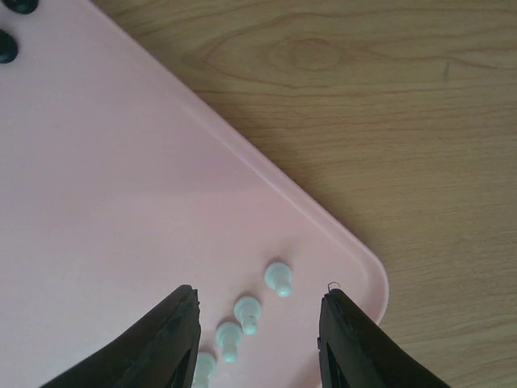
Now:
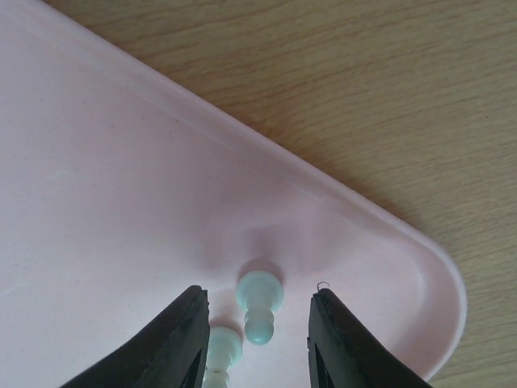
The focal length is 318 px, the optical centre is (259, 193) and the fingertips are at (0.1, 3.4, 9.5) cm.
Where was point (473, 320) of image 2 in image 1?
[392, 311]
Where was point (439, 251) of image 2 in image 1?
[375, 259]
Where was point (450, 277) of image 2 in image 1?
[381, 276]
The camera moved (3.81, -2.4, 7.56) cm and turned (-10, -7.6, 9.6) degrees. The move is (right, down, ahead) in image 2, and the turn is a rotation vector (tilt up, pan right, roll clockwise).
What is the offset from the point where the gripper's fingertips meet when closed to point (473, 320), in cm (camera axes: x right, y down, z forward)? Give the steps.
In image 1: (392, 311)
Lens distortion: small
Corrected for the turn = (392, 311) rotated by (10, 7.6, -9.6) degrees = (452, 230)
Disparity in y = 230 - 320 = -90 px
Pixels from centre = 230 - 193 = 37 px
Depth = (focal length * move down - pixels from centre * move ahead) / disparity = (318 * (-2.4) - 37 * 7.56) / (-90) = (-763.2 - 279.72) / (-90) = -1042.92 / (-90) = 11.6 cm
Right of the camera ≈ 8.0 cm
Down from the camera ≈ 4.7 cm
From the fingertips = (right, down, depth) - fingertips = (8.0, 4.7, 11.6) - (0.1, 3.4, 9.5) = (7.9, 1.3, 2.1) cm
If I closed now, would that point be between the fingertips? no
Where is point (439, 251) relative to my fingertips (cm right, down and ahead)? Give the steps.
In image 1: (375, 259)
Lens distortion: small
Corrected for the turn = (375, 259) rotated by (10, 7.6, -9.6) degrees = (428, 180)
Disparity in y = 180 - 251 = -71 px
Pixels from centre = 180 - 193 = -13 px
Depth = (focal length * move down - pixels from centre * move ahead) / disparity = (318 * (-2.4) - (-13) * 7.56) / (-71) = (-763.2 - (-98.28)) / (-71) = -664.92 / (-71) = 9.4 cm
Right of the camera = (x - centre x) * depth / focal length = (439 - 259) * 9.4 / 318 = 5.3 cm
Down from the camera = (y - centre y) * depth / focal length = (251 - 193) * 9.4 / 318 = 1.7 cm
From the fingertips = (right, down, depth) - fingertips = (5.3, 1.7, 9.4) - (0.1, 3.4, 9.5) = (5.2, -1.7, -0.1) cm
If I closed now, would that point be between the fingertips? no
